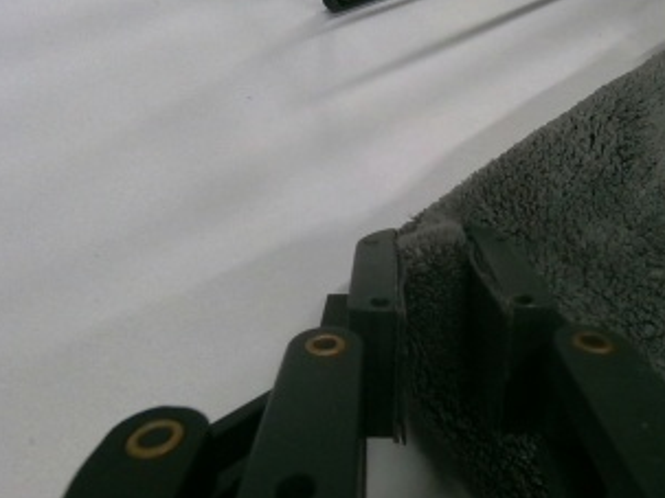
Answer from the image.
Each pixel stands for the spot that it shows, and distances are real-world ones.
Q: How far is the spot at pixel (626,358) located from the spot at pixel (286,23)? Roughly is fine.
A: Estimated: 0.13 m.
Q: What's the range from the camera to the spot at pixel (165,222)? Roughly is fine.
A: Depth: 0.11 m.
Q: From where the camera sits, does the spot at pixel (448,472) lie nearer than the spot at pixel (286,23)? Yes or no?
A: Yes.
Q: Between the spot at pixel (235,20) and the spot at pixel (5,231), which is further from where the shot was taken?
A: The spot at pixel (235,20) is farther.
